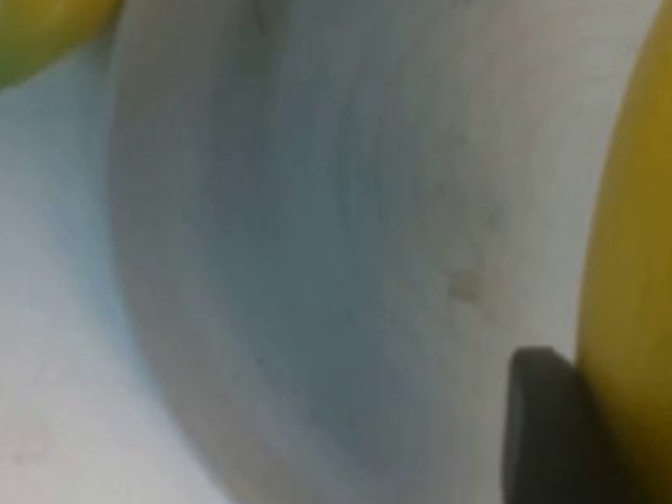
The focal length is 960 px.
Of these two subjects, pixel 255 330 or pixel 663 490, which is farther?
pixel 255 330

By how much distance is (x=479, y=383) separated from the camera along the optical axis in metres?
0.20

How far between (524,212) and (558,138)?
0.02m

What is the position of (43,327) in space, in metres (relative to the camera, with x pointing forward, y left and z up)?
(0.207, 0.062, -0.016)

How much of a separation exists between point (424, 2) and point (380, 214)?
44 millimetres

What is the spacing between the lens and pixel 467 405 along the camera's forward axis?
200 millimetres

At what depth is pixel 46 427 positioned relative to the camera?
0.685ft

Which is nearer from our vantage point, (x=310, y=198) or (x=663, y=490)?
(x=663, y=490)

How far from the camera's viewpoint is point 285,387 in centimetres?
20.2

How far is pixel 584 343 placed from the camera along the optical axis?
10.7 cm

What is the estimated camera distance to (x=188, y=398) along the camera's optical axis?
0.653ft

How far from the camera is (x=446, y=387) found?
0.20m

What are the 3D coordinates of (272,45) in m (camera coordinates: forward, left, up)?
(0.196, 0.013, 0.042)

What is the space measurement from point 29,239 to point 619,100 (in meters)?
0.13

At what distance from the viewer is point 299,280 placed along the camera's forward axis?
0.20m

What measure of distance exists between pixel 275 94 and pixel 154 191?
1.26 inches

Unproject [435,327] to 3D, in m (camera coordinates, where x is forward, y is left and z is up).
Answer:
(0.199, -0.021, -0.016)

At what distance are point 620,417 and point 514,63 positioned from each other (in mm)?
111

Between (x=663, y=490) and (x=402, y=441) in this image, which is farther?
(x=402, y=441)

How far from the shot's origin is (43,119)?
20.4cm
